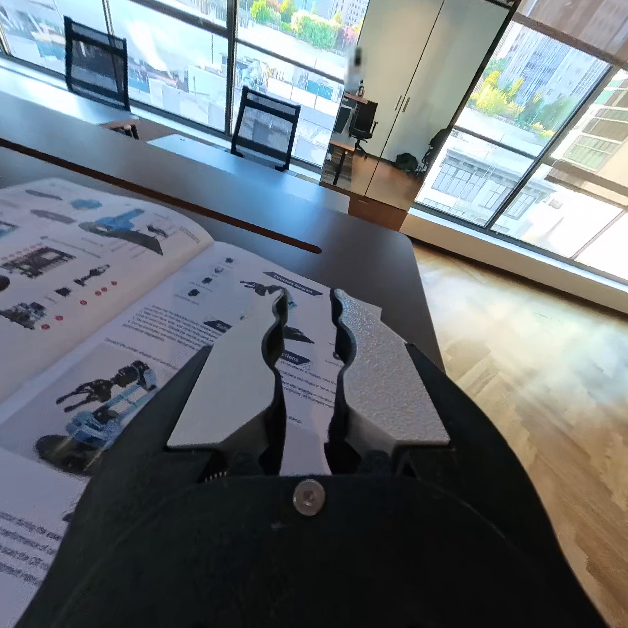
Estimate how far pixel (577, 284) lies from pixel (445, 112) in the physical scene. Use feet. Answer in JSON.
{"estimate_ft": 9.3}
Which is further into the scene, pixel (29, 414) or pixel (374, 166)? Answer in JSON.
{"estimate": "pixel (374, 166)"}
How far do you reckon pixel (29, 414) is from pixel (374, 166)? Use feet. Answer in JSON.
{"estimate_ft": 9.4}
